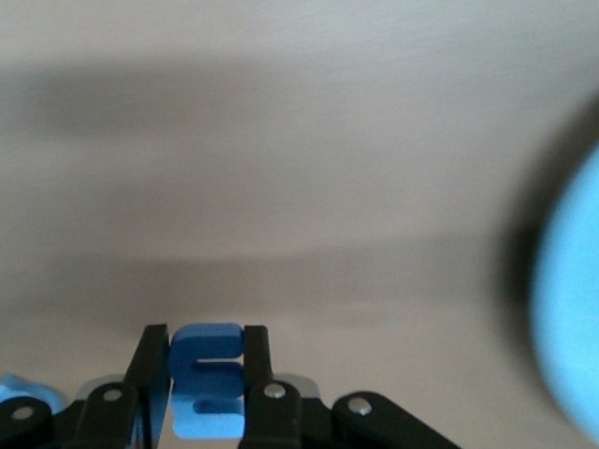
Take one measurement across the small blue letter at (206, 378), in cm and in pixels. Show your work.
True span ~ 3.5 cm
Edge pixels: (206, 324), (206, 439)
Apparent span = 439 - 324 = 115 px
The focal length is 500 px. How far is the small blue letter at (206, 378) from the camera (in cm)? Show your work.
Distance from the camera = focal length * true span / apparent span = 500 * 3.5 / 115 = 15.2 cm
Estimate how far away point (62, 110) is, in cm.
20.9
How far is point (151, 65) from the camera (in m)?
0.204
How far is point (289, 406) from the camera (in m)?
0.111
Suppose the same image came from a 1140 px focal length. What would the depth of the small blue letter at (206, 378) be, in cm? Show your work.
Distance from the camera = focal length * true span / apparent span = 1140 * 3.5 / 115 = 34.7 cm
